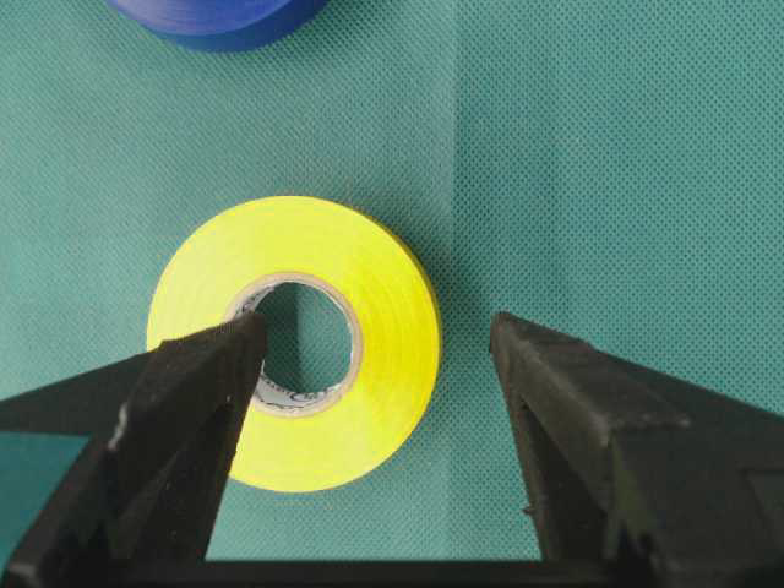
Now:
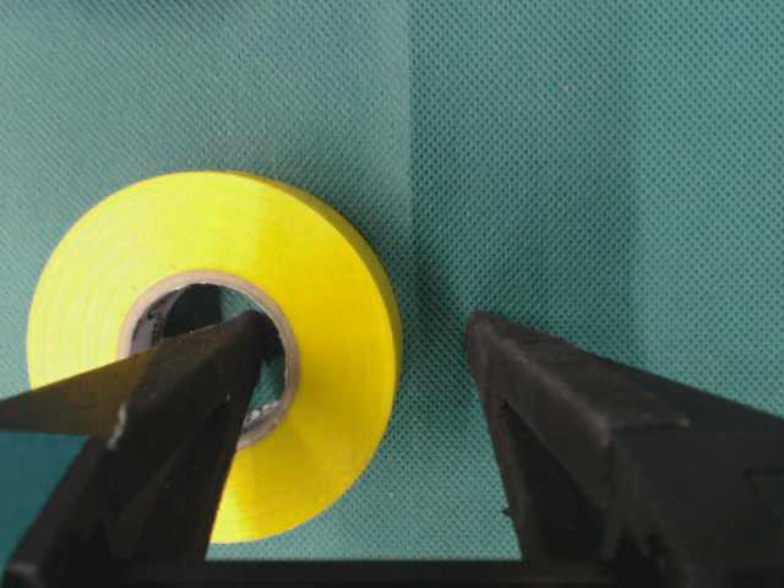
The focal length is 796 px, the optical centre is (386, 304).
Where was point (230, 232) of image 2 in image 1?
[314, 242]
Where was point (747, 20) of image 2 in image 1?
[720, 90]
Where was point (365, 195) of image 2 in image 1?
[416, 219]
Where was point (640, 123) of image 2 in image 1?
[635, 168]
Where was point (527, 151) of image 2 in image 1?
[545, 188]
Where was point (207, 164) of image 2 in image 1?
[292, 193]
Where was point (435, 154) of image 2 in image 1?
[472, 189]
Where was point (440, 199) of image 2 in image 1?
[476, 224]
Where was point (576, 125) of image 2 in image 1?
[584, 169]
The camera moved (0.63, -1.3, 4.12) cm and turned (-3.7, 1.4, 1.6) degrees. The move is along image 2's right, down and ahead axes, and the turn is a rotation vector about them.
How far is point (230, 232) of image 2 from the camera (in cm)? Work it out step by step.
In image 1: (314, 242)
Lens distortion: small
Without the rotation = (314, 242) rotated by (3.7, -1.4, -1.6) degrees = (291, 192)
Shift in x = 291 - 230 = 61 px
Pixels from centre = 291 - 386 = -95 px
Depth = (focal length × move right - pixels from centre × move ahead) / shift = (796 × 0.63 - (-95) × 4.12) / 61 = (501.48 - (-391.4)) / 61 = 892.88 / 61 = 14.6 cm
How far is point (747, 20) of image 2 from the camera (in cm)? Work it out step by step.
In image 1: (720, 90)
Lens distortion: small
Without the rotation = (720, 90) rotated by (3.7, -1.4, -1.6) degrees = (697, 27)
Shift in x = 697 - 747 = -50 px
Pixels from centre = 697 - 386 = 311 px
Depth = (focal length × move right - pixels from centre × move ahead) / shift = (796 × 0.63 - 311 × 4.12) / (-50) = (501.48 - 1281.32) / (-50) = -779.84 / (-50) = 15.6 cm
